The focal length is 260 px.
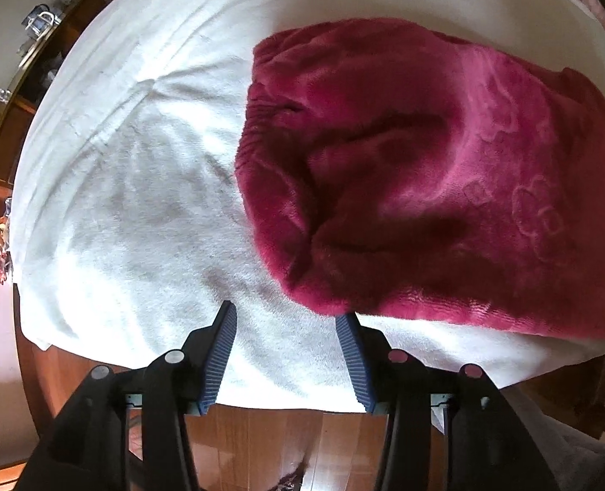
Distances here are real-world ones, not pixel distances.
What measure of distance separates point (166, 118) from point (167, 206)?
10.6cm

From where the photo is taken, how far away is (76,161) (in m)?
0.232

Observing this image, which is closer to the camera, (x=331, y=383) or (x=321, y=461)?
(x=331, y=383)

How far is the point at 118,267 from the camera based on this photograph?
203 millimetres

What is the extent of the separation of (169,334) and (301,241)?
0.147m

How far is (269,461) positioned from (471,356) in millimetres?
927

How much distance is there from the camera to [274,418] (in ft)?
2.499

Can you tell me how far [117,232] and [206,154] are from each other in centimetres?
11.7

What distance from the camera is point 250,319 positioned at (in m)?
0.193

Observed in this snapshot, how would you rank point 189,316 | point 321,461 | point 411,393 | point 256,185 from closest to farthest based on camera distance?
point 411,393 < point 256,185 < point 189,316 < point 321,461

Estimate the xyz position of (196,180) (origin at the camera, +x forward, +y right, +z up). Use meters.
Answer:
(0.216, -0.094, 0.058)

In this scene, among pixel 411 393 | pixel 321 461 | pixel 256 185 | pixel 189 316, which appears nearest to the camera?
pixel 411 393

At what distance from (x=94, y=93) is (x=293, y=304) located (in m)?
0.390

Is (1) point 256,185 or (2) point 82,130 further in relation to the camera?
(2) point 82,130

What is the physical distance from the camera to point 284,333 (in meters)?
0.191

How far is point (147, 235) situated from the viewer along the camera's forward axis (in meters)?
0.207

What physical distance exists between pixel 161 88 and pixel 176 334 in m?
0.272

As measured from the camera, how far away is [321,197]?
0.493 feet

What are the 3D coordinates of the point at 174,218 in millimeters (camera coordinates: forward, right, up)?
(210, -112, 24)

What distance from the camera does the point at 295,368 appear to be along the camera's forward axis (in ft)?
0.618

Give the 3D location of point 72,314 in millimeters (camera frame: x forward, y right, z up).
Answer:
(217, -275, -86)

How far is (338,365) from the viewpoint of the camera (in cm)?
18.6

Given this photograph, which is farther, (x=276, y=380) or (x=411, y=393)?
(x=276, y=380)
